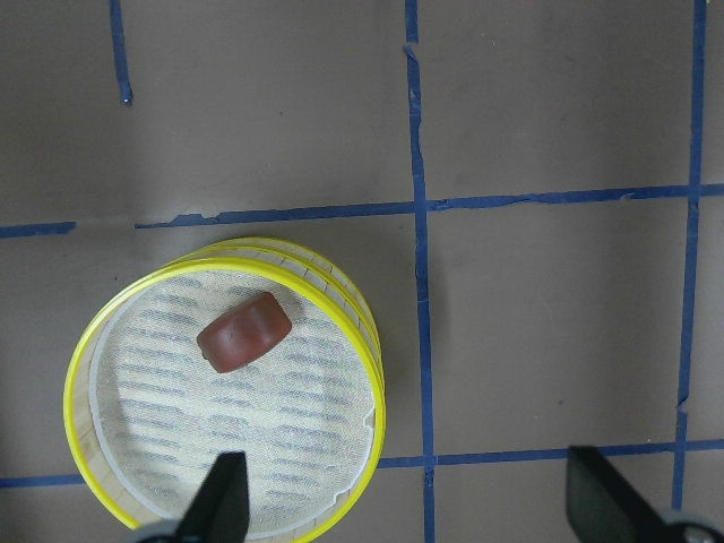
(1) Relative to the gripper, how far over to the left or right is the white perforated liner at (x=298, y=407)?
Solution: It comes to 6.3 centimetres to the left.
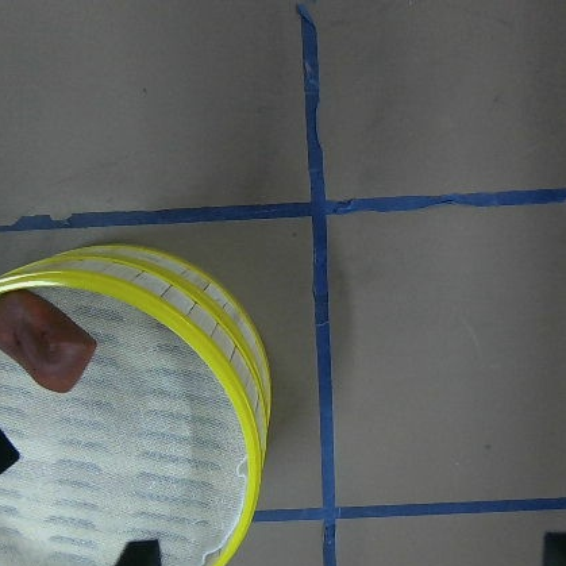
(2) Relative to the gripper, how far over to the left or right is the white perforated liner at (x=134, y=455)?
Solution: It comes to 11.7 centimetres to the left.
